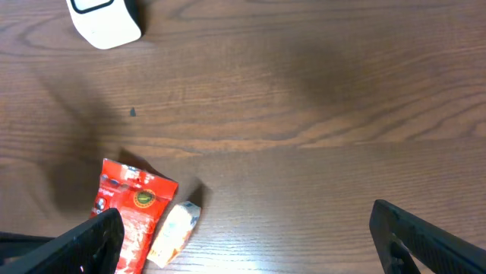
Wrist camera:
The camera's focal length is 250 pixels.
<question>Work out how far the gripper fingertips are from the packet at pixel (137, 192).
A: 294 mm
B: 137 mm</question>
<answer>A</answer>
